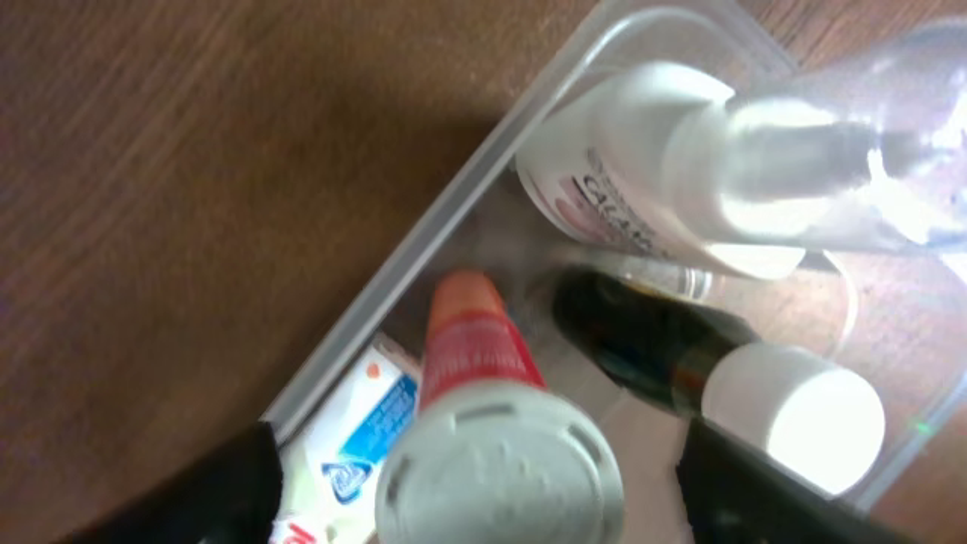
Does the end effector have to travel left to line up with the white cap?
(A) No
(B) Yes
A

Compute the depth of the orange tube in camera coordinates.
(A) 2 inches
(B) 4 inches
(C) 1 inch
B

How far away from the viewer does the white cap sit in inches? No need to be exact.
4 inches

